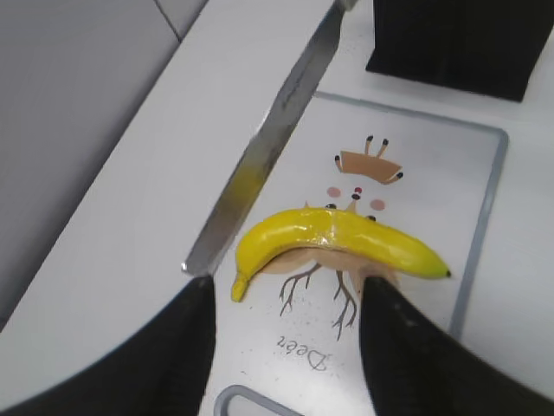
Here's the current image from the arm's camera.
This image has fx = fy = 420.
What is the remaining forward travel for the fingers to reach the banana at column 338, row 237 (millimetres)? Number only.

224

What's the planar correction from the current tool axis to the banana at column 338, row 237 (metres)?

right 0.046, then down 0.087

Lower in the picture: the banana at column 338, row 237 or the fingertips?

the fingertips

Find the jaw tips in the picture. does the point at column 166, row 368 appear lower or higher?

lower

